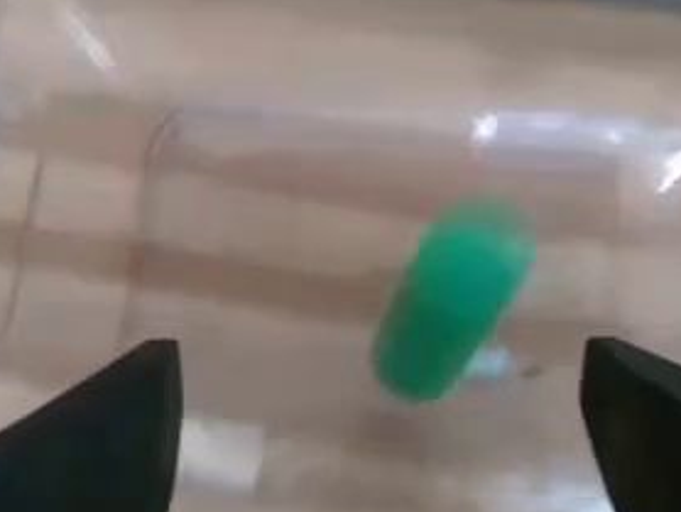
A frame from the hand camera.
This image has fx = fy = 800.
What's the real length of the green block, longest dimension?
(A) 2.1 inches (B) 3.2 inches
(B) 3.2 inches
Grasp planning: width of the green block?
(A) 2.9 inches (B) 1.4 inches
(B) 1.4 inches
